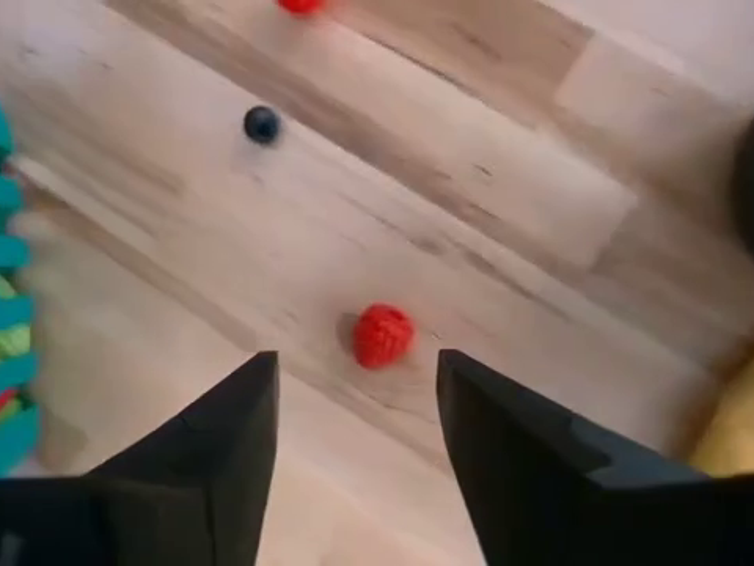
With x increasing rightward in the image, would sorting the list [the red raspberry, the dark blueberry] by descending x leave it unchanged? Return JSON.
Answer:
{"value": "yes"}
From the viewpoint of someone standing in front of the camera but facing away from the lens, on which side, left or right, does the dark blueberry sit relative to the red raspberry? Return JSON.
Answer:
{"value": "left"}
